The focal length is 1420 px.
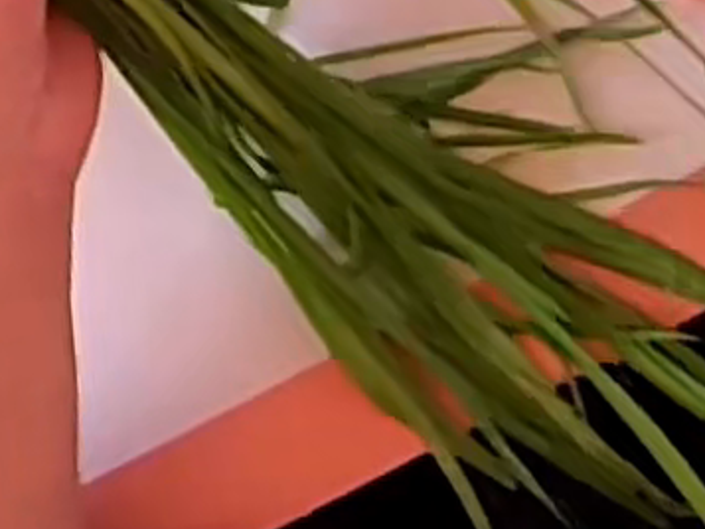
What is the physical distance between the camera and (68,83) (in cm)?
30.9

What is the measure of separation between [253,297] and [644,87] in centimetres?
11.8

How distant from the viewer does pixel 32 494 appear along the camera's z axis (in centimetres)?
32.3

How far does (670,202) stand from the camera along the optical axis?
1.276 feet

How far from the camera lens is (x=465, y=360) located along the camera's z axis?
1.254 feet

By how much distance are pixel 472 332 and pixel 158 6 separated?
0.123 m

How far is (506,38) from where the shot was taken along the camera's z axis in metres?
0.393

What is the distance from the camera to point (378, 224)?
1.194 feet

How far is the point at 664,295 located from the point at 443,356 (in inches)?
2.39

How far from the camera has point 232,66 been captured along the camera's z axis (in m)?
0.336

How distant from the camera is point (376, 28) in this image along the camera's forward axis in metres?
0.398

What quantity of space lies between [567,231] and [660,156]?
0.104ft

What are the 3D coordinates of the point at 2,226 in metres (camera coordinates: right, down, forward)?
(-0.075, -0.008, 0.298)

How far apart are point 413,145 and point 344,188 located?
0.079 ft

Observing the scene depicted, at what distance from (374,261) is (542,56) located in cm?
7.4

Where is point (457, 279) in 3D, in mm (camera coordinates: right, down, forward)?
(27, 3, 380)

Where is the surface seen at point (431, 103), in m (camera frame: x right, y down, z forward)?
(0.021, -0.044, 0.387)

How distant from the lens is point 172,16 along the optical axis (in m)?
0.327
